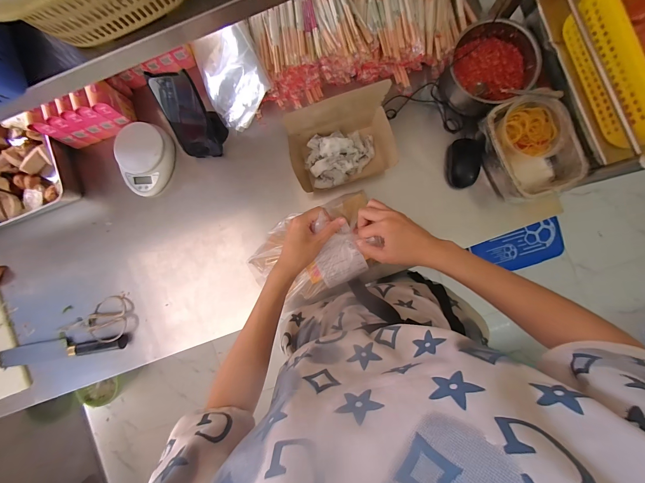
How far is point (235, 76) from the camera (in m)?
0.542
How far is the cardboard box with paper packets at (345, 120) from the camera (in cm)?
55.3
